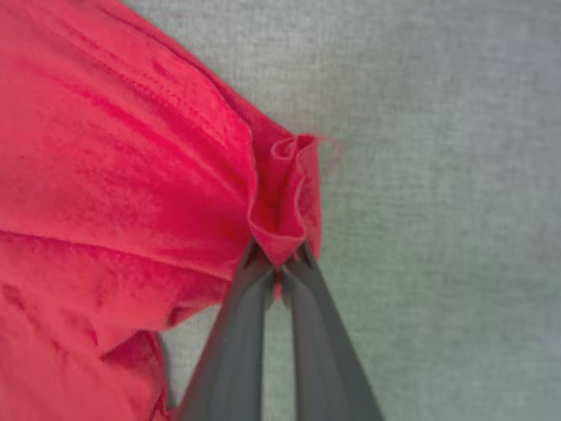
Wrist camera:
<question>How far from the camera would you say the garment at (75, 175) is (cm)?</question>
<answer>Approximately 12.2 cm</answer>
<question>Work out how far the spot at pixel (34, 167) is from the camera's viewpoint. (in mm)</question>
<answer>Approximately 121 mm</answer>
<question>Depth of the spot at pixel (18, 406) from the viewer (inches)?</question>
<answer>Approximately 5.2 in</answer>
